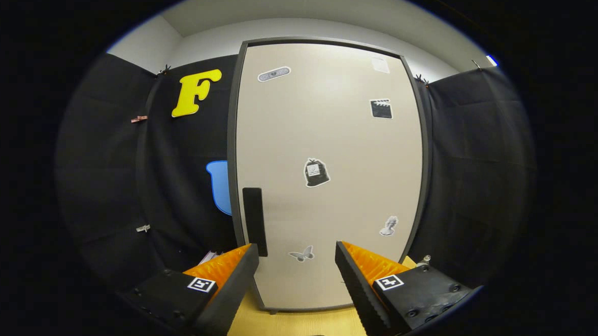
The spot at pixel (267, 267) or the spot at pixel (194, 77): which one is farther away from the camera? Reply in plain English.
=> The spot at pixel (194, 77) is the farther one.
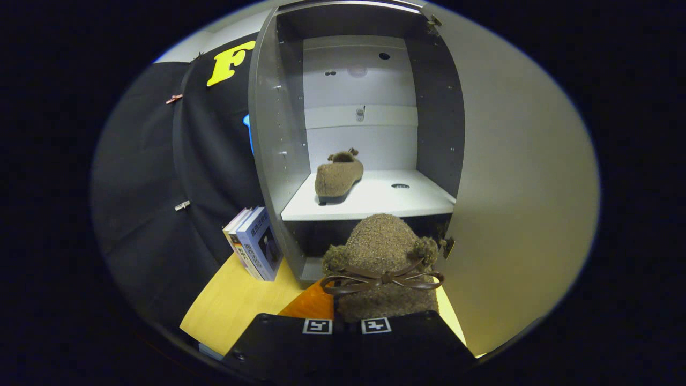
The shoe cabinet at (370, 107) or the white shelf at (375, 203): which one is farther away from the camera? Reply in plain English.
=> The shoe cabinet is the farther one.
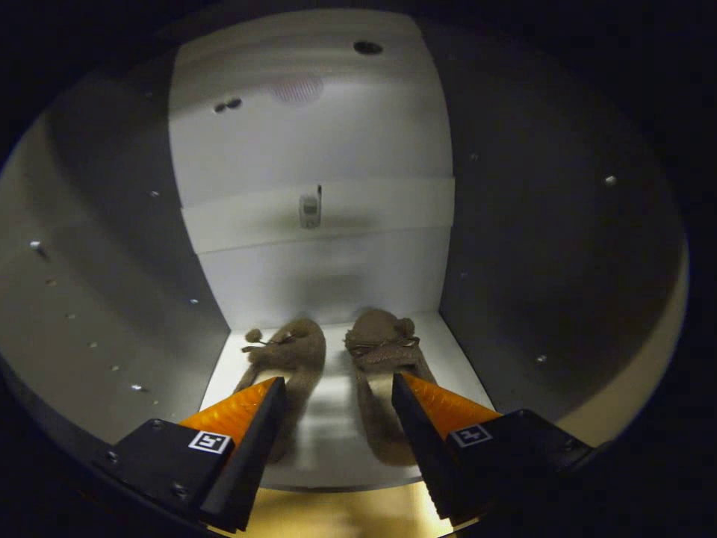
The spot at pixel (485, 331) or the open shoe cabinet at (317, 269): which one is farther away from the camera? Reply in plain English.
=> The open shoe cabinet at (317, 269) is the farther one.
